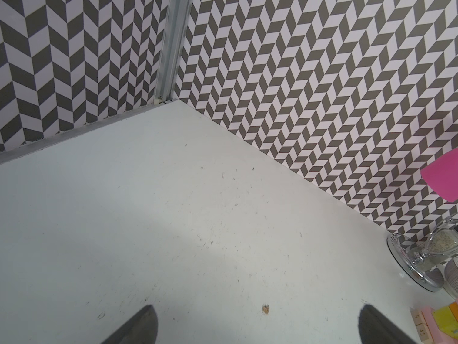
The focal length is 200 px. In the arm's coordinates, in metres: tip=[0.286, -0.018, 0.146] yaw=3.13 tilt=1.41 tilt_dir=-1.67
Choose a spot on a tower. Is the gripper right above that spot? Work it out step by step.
Tower: pixel (456, 328)
Going straight down, the gripper lands: below the picture
Offset right in the picture: about 0.411 m
Offset up in the picture: about 0.098 m
Picture right, in the arm's axes = (cos(yaw), sin(yaw)) = (cos(3.13), sin(3.13)) = (-1.000, 0.012)
Picture up, in the arm's axes = (-sin(yaw), cos(yaw)) = (-0.012, -1.000)
Move = offset right * picture right + offset up * picture up = 0.411 * (-1.000, 0.012) + 0.098 * (-0.012, -1.000) = (-0.412, -0.093) m
Goal = tip + move = (0.286, -0.018) + (-0.412, -0.093) = (-0.126, -0.111) m
Distance to move = sqrt((-0.412)^2 + (-0.093)^2) = 0.422 m
Lined up (within 0.02 m)? 0.422 >= 0.02, so no
